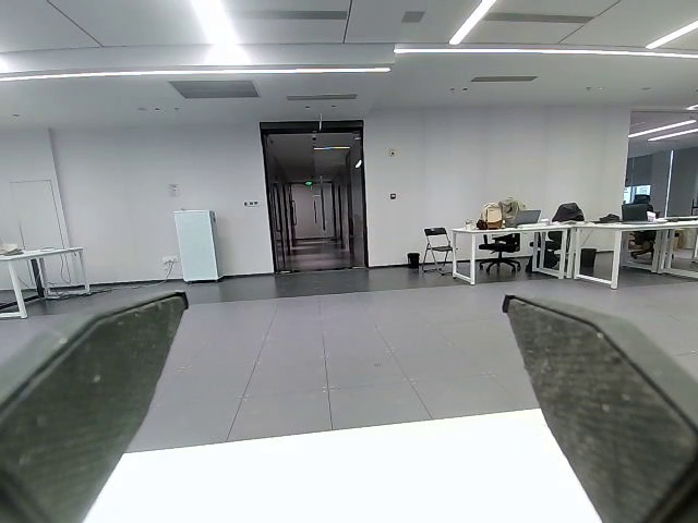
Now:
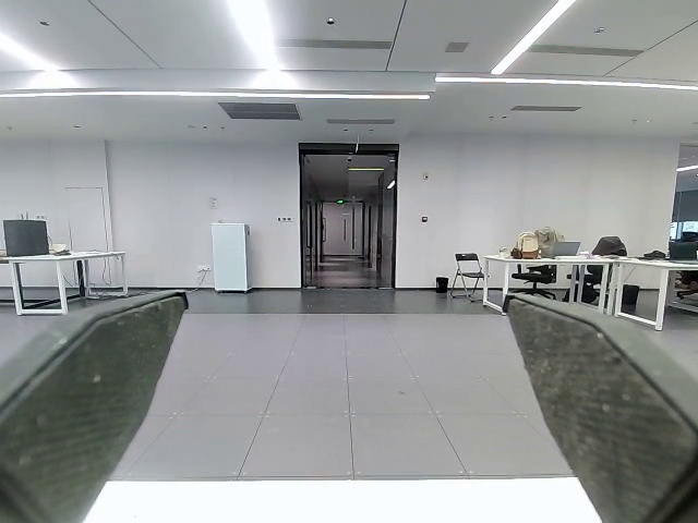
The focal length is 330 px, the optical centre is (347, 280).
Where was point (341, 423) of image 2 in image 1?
[320, 398]
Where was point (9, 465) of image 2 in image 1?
on the gripper
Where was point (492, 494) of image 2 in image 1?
[442, 427]
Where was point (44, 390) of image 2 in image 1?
on the gripper
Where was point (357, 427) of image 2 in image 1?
[335, 401]
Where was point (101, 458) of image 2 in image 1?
on the gripper
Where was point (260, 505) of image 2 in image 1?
[222, 459]
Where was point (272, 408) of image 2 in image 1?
[250, 390]
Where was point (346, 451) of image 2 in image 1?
[326, 424]
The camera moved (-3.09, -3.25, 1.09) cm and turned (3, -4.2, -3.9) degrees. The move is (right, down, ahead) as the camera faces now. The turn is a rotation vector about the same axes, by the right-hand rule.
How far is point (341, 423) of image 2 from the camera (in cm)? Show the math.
Same point in image 1: (320, 398)
Lens distortion: small
With the camera's turn undone = (320, 398) rotated by (-3, 4.2, 3.9) degrees = (335, 416)
Disparity in y = 416 - 423 = -7 px, too small to triangulate
Depth by eye ≈ 188.2 cm
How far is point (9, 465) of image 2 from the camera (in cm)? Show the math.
Same point in image 1: it moves with the camera, so can't triangulate
Depth by eye ≈ 4.5 cm
